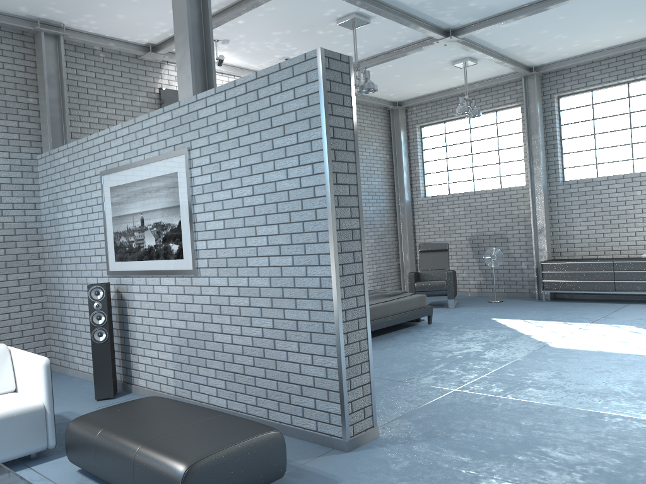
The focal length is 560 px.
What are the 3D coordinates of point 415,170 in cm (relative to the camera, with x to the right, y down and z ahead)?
(191, -148, 1157)

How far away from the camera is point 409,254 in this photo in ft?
37.5

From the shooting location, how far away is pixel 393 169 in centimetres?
1157

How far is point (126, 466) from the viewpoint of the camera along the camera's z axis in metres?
2.88

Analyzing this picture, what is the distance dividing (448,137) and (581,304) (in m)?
4.22

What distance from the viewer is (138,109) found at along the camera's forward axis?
24.5 ft

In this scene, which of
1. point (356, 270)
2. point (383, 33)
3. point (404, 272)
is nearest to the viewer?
point (356, 270)

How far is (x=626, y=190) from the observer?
893 centimetres

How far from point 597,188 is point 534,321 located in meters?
3.02

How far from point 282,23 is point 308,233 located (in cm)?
424

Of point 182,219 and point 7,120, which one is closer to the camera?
point 182,219

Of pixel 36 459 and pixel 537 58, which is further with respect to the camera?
pixel 537 58

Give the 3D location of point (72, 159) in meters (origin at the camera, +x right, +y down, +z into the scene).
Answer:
(-2.63, -0.87, 5.86)

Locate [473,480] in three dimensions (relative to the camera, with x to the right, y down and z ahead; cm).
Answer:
(79, 126, 295)

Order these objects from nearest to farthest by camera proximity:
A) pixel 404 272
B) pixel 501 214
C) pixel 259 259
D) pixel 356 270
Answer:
pixel 356 270, pixel 259 259, pixel 501 214, pixel 404 272

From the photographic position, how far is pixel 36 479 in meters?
3.35

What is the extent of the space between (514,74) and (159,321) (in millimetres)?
7811

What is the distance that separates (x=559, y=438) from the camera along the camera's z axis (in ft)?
11.3

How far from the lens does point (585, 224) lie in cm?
938

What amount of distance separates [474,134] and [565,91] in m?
1.87

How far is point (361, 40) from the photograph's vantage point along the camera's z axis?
7702 millimetres

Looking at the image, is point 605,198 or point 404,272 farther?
point 404,272

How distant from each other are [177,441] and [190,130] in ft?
8.10
